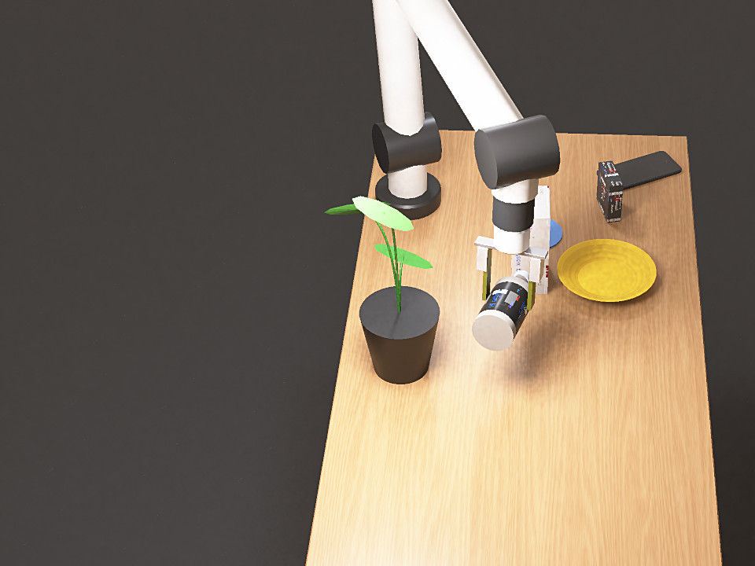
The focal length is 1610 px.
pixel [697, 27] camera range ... 4.8 meters
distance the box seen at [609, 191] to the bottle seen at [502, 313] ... 0.5 meters
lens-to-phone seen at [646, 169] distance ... 3.1 meters
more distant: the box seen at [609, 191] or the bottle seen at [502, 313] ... the box
